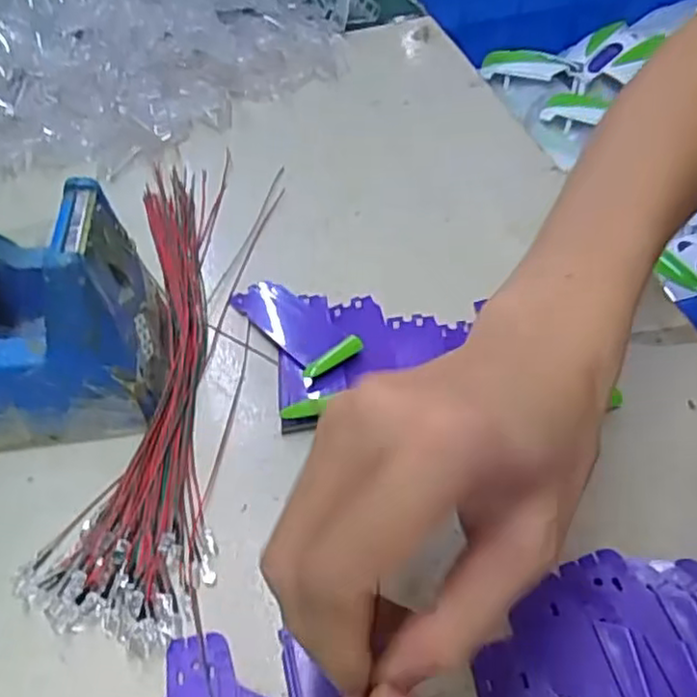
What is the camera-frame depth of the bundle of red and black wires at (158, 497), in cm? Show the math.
Edge pixels: (227, 159), (91, 628)
Physical span across the line of sight ≈ 24.1 cm
Span in the image = √((227 − 91)² + (628 − 159)²) = 488 px
Focal length ≈ 680 px
Distance = focal length × physical span / span in the image = 680 × 24.1 / 488 = 33.6 cm
